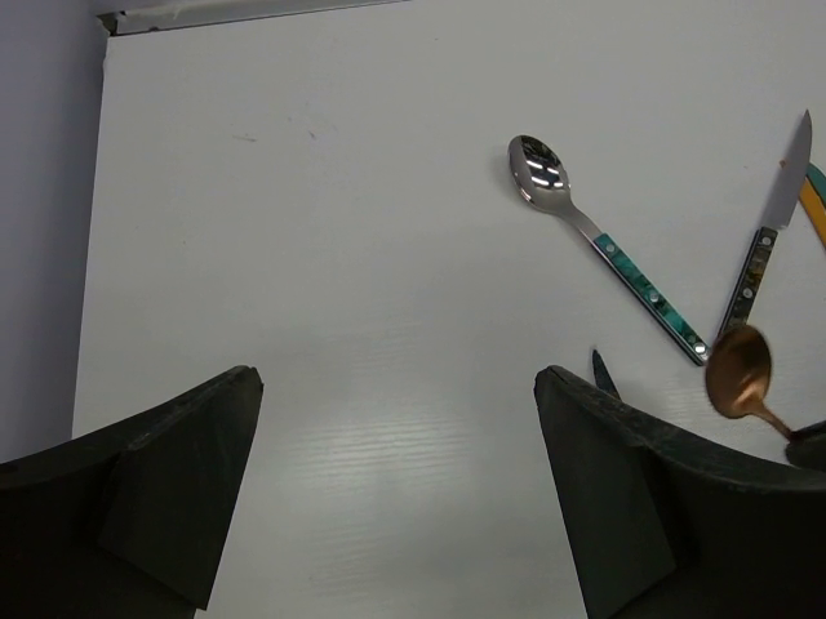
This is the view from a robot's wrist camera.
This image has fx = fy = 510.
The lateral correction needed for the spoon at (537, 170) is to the right.
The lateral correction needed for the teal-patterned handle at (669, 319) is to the right.
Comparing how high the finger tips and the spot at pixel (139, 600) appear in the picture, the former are higher.
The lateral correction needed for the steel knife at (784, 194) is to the right.
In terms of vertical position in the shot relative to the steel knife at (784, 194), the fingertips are further down.
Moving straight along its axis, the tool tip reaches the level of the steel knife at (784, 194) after 9.0 inches.
